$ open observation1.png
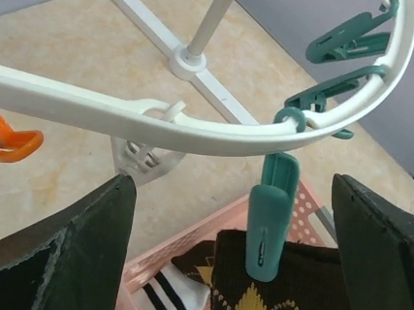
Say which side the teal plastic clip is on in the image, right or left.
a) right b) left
a

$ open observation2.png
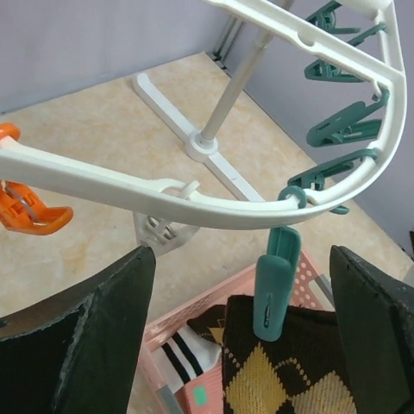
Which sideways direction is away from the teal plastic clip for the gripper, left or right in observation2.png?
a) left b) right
a

